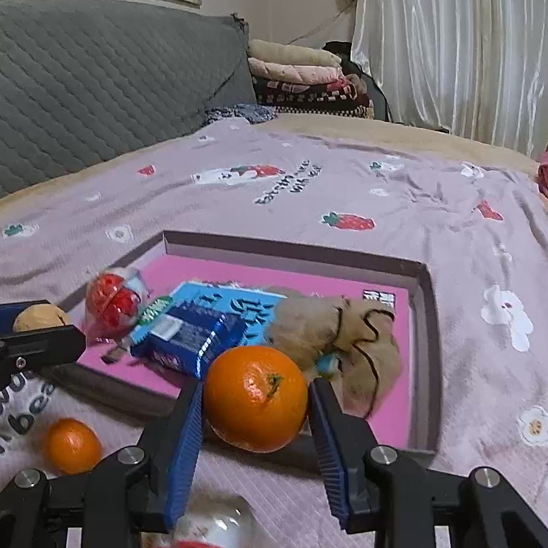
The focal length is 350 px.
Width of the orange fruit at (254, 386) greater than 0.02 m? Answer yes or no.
Yes
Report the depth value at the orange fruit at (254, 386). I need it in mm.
106 mm
